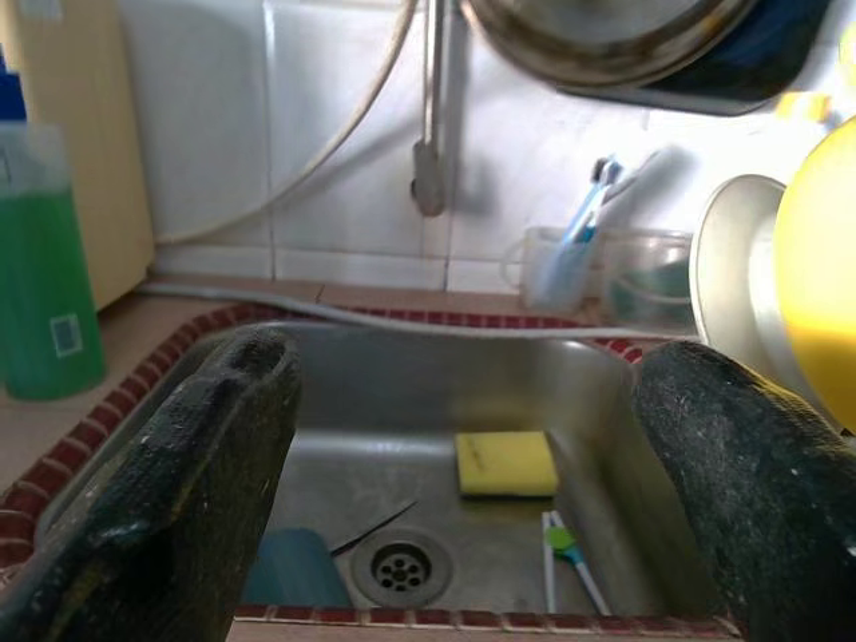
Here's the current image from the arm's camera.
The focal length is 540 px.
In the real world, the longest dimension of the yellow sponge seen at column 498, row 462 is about 9.4 cm.
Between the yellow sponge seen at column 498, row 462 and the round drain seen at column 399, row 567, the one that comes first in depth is the round drain.
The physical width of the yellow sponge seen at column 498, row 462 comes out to 6.5 cm.
